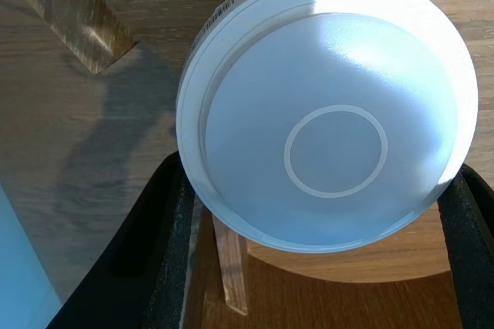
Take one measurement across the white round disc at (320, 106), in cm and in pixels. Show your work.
Physical size ≈ 7.6 cm
Edge pixels: (176, 106), (477, 106)
Apparent size = 477 - 176 = 301 px
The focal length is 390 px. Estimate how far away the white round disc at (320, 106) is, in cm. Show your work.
Depth = focal length · physical size / apparent size = 390 · 7.6 / 301 = 9.8 cm
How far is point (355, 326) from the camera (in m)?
0.29
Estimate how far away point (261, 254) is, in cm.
31.6
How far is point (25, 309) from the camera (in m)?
0.78
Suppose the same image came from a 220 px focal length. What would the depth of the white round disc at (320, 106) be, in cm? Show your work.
Depth = focal length · physical size / apparent size = 220 · 7.6 / 301 = 5.6 cm
